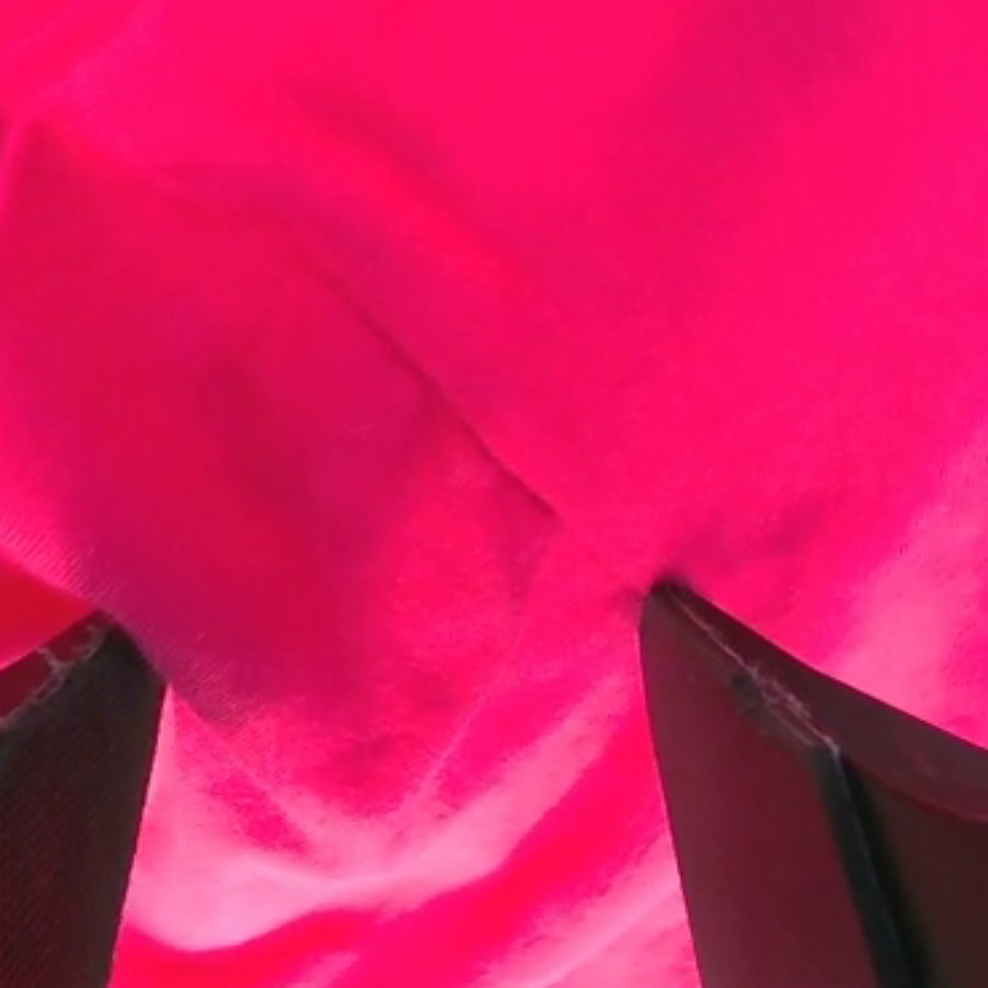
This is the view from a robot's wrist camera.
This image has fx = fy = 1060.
Prompt: sideways move needed to align with the red cloth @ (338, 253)?
Response: left 0.3in

Prompt: The red cloth is how far from the camera?
a) 4.7in
b) 9.6in
Response: a

